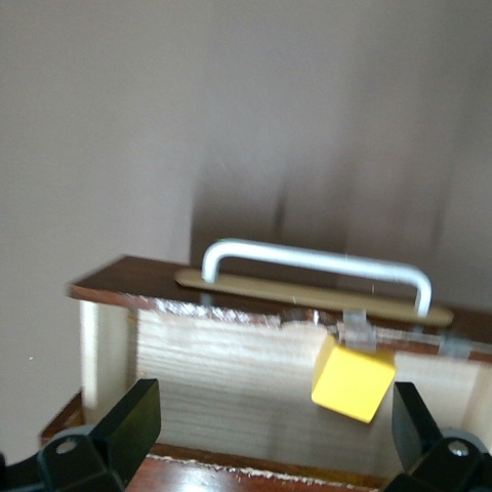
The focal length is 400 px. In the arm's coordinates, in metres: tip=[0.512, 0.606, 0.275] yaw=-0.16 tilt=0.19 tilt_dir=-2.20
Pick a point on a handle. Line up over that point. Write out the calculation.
Handle: at (394, 272)
Spot straight below the gripper: (316, 229)
Error right in the picture ≈ 0.063 m
Error up in the picture ≈ 0.007 m (measured in the arm's xy plane; from this camera angle, the point appears below the landing spot)
Picture right, in the arm's axes = (cos(yaw), sin(yaw)) = (cos(-0.16), sin(-0.16)) = (0.987, -0.159)
Picture up, in the arm's axes = (-sin(yaw), cos(yaw)) = (0.159, 0.987)
Move = error right * picture right + error up * picture up = 0.063 * (0.987, -0.159) + 0.007 * (0.159, 0.987) = (0.063, -0.003) m
Goal = tip + move = (0.512, 0.606) + (0.063, -0.003) = (0.575, 0.603) m
Distance to move = sqrt(0.063^2 + (-0.003)^2) = 0.063 m
Already lined up (within 0.02 m)? 0.063 >= 0.02, so no
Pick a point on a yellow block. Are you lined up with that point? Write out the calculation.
Yellow block: at (353, 379)
Spot straight below the gripper: (316, 229)
Error right in the picture ≈ 0.035 m
Error up in the picture ≈ -0.066 m
Picture right, in the arm's axes = (cos(yaw), sin(yaw)) = (cos(-0.16), sin(-0.16)) = (0.987, -0.159)
Picture up, in the arm's axes = (-sin(yaw), cos(yaw)) = (0.159, 0.987)
Move = error right * picture right + error up * picture up = 0.035 * (0.987, -0.159) + (-0.066) * (0.159, 0.987) = (0.024, -0.071) m
Goal = tip + move = (0.512, 0.606) + (0.024, -0.071) = (0.536, 0.535) m
Distance to move = sqrt(0.024^2 + (-0.071)^2) = 0.075 m
Lined up (within 0.02 m)? 0.075 >= 0.02, so no
